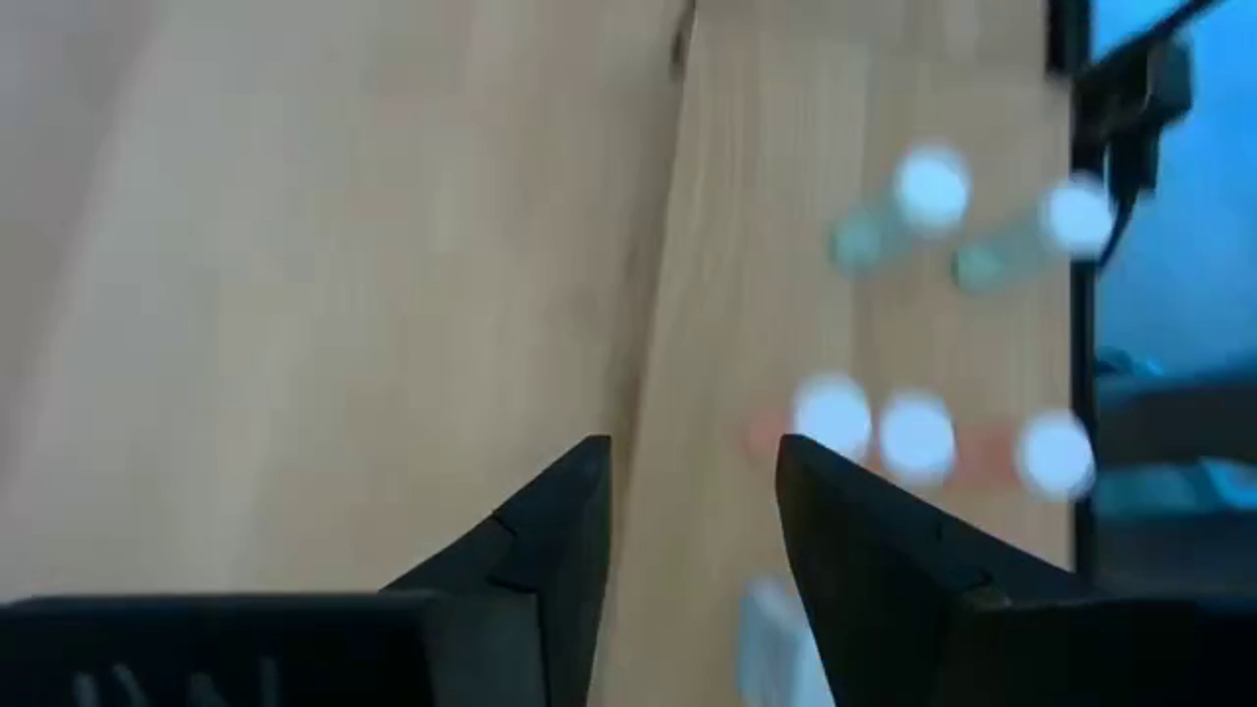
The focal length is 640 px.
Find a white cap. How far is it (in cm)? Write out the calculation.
Position in the image: (1053, 444)
Edge pixels: (1016, 455), (1093, 455)
Span in pixels = 1093 - 1016 = 77 px
Real span: about 2.7 cm
Depth = focal length * real span / span in pixels = 640 * 2.7 / 77 = 22.4 cm
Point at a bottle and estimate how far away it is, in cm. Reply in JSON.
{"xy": [1067, 228], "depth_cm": 23.4}
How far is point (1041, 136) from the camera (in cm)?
31.8
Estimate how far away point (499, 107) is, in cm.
31.9
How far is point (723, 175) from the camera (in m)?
0.284
